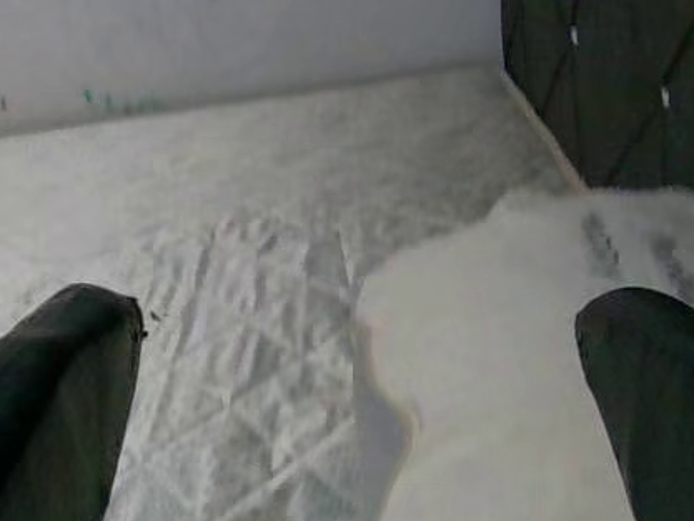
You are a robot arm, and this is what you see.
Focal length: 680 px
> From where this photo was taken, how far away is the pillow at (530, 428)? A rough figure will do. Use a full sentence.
The estimated depth of the pillow at (530, 428) from the camera is 360 mm.
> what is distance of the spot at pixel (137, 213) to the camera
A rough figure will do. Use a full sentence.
In this image, the depth of the spot at pixel (137, 213) is roughly 997 mm.
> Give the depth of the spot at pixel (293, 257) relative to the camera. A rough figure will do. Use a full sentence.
The spot at pixel (293, 257) is at a depth of 835 mm.
